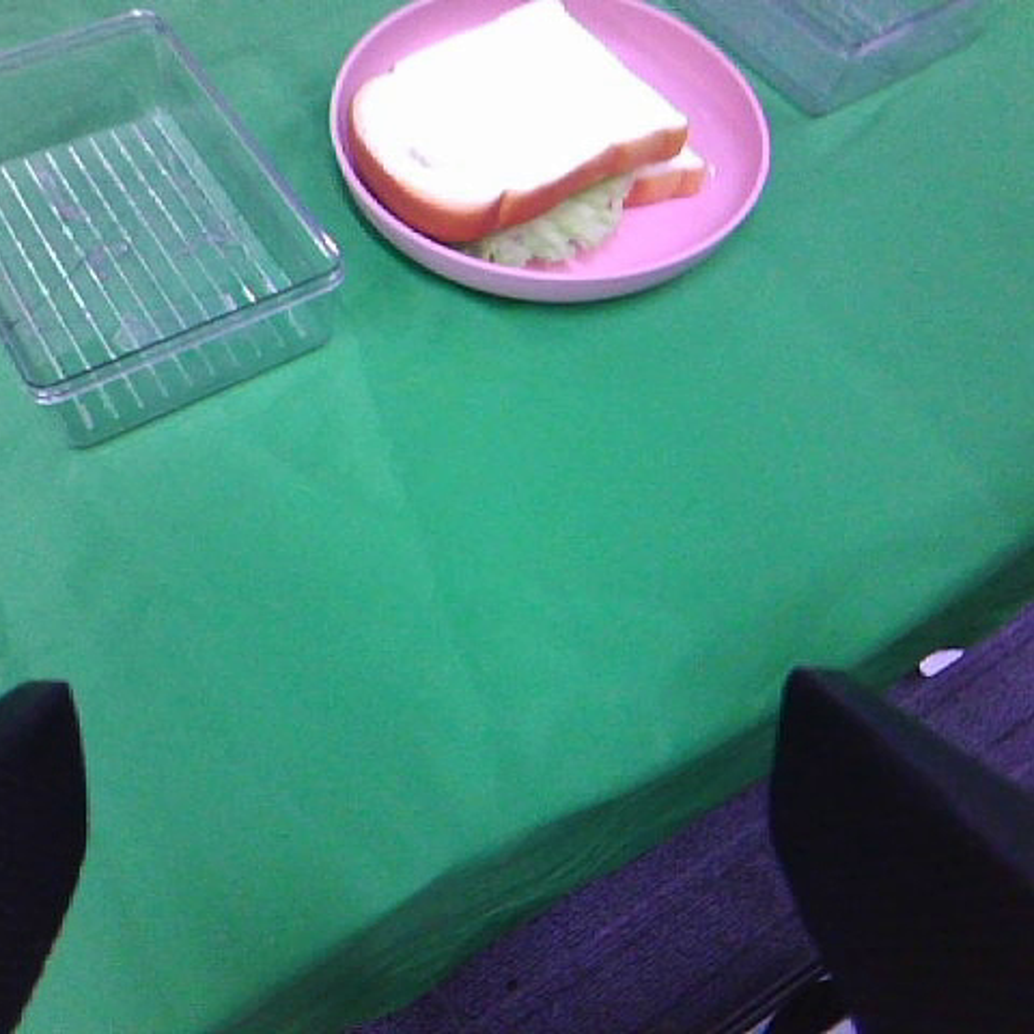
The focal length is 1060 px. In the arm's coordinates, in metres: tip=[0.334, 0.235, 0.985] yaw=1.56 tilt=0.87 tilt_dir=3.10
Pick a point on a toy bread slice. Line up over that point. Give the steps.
Toy bread slice: pixel (677, 177)
Where the gripper would land: (374, 958)
Gap right in the picture: about 0.134 m
Gap up in the picture: about 0.341 m
Picture right, in the arm's axes = (cos(yaw), sin(yaw)) = (cos(1.56), sin(1.56)) = (0.011, 1.000)
Picture up, in the arm's axes = (-sin(yaw), cos(yaw)) = (-1.000, 0.011)
Move = gap right * picture right + gap up * picture up = 0.134 * (0.011, 1.000) + 0.341 * (-1.000, 0.011) = (-0.340, 0.138) m
Target = tip + move = (0.334, 0.235) + (-0.340, 0.138) = (-0.006, 0.373) m
Length of the move = sqrt((-0.340)^2 + 0.138^2) = 0.367 m
Already lined up (within 0.02 m)? 0.367 >= 0.02, so no
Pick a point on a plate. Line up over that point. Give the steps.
Plate: pixel (662, 238)
Where the gripper would land: (374, 958)
Gap right in the picture: about 0.128 m
Gap up in the picture: about 0.314 m
Picture right, in the arm's axes = (cos(yaw), sin(yaw)) = (cos(1.56), sin(1.56)) = (0.011, 1.000)
Picture up, in the arm's axes = (-sin(yaw), cos(yaw)) = (-1.000, 0.011)
Move = gap right * picture right + gap up * picture up = 0.128 * (0.011, 1.000) + 0.314 * (-1.000, 0.011) = (-0.313, 0.131) m
Target = tip + move = (0.334, 0.235) + (-0.313, 0.131) = (0.021, 0.366) m
Length of the move = sqrt((-0.313)^2 + 0.131^2) = 0.339 m
Already lined up (within 0.02 m)? 0.339 >= 0.02, so no
